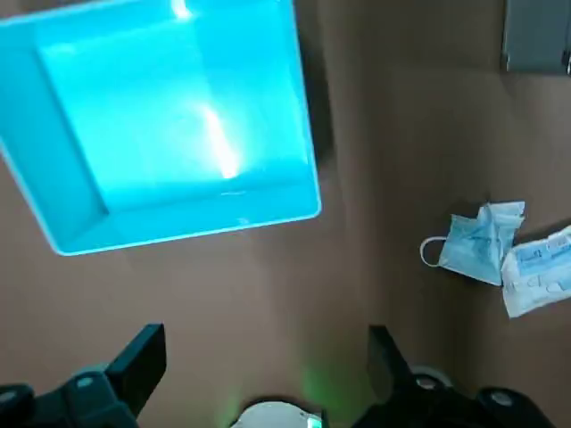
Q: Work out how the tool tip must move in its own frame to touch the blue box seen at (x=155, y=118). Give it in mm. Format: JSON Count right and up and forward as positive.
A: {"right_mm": -165, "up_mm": 142, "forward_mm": 304}
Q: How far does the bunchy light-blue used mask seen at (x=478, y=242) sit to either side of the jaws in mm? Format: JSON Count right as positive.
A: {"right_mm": 277}
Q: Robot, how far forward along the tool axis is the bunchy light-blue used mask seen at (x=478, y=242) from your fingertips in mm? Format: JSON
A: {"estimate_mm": 340}
